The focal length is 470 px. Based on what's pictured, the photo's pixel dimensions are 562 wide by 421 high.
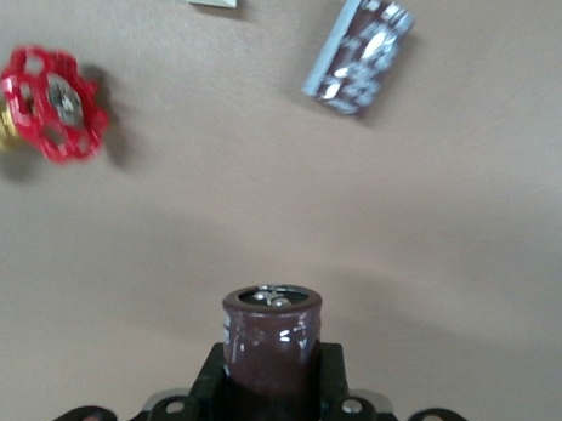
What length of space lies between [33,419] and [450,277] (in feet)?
0.796

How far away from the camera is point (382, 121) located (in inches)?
8.49

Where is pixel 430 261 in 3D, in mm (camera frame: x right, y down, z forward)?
(72, 25, 224)

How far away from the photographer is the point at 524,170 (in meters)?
0.211

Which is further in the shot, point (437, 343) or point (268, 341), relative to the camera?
point (437, 343)

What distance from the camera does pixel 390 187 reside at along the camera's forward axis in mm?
221

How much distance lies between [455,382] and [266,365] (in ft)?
0.483

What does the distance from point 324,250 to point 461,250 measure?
66 millimetres

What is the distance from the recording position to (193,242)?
239 mm

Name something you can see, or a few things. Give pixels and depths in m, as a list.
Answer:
- upright dark-maroon electrolytic capacitor [271, 330]: 0.127 m

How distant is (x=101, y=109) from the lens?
0.227 metres

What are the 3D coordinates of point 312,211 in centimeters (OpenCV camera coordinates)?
(1.6, 0.1, 22.8)

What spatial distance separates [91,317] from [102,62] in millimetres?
131

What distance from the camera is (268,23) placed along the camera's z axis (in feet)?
0.705

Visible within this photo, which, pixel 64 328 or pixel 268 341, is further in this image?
pixel 64 328

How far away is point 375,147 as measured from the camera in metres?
0.218

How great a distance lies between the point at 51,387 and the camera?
266 millimetres

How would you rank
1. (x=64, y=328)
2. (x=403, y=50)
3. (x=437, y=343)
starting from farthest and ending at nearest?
(x=64, y=328) > (x=437, y=343) > (x=403, y=50)
